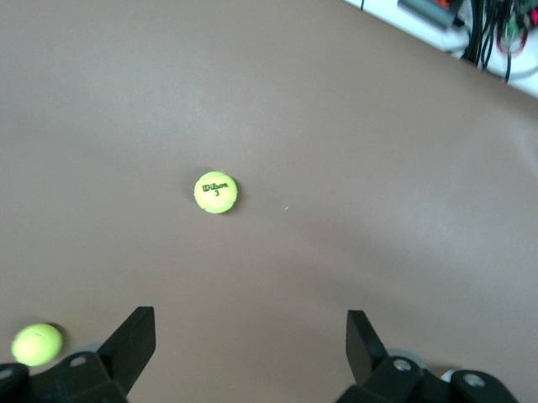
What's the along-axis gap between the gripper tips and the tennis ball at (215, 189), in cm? 35.5 cm.
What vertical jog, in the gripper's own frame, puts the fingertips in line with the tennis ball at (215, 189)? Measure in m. Up 0.056 m.
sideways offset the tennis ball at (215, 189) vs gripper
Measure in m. Left 0.078 m.
